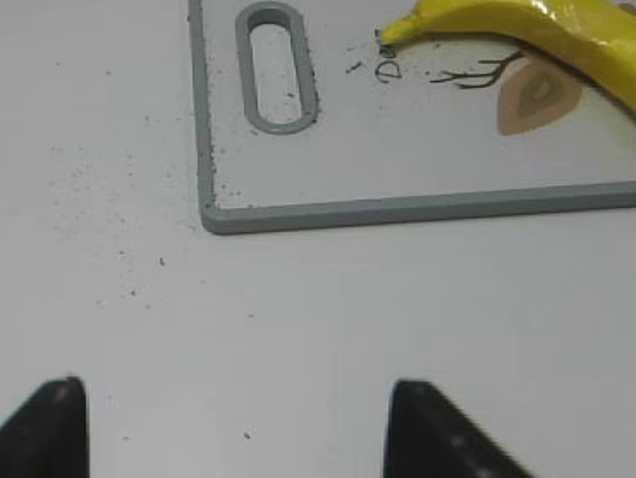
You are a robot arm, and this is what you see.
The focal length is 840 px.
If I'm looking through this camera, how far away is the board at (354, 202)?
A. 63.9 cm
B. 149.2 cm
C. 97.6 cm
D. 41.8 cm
D
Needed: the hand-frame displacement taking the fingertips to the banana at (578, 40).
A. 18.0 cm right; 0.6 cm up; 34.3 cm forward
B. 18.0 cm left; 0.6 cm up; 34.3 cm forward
A
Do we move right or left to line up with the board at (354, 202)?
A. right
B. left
A
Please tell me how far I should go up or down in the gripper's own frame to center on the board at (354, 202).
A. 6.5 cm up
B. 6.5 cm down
B
